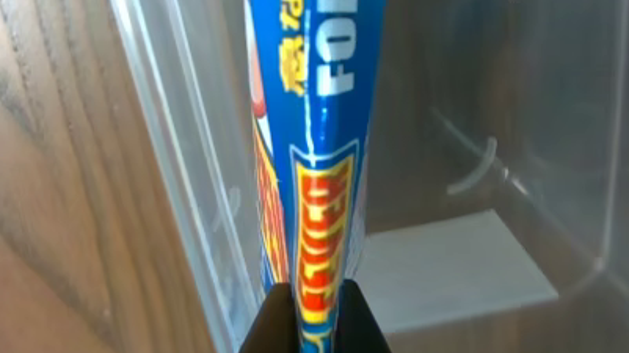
### Which is further into the scene, the point at column 49, row 55 or the point at column 119, row 291?
The point at column 119, row 291

### Depth to the point at column 483, row 109, please.
21.5cm

### What's the depth of the point at column 43, row 298 in this frame?
23.6cm

